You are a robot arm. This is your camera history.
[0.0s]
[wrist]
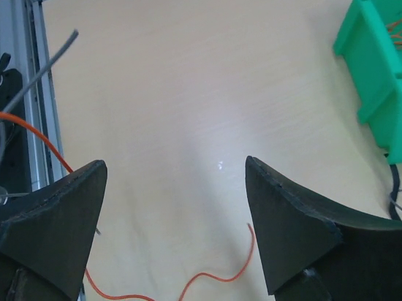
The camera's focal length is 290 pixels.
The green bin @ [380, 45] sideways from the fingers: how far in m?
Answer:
0.17 m right
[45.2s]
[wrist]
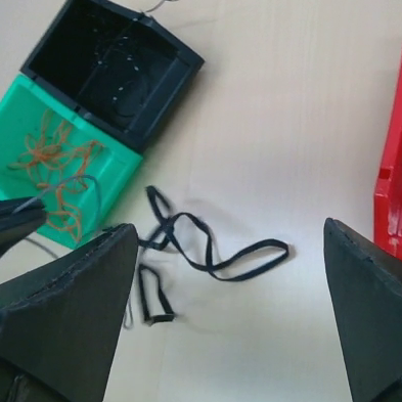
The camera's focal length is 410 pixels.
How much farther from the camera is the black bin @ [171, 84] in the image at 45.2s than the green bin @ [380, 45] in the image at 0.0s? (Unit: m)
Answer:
0.18 m
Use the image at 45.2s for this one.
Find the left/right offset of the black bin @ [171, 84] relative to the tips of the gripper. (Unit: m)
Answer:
0.07 m left
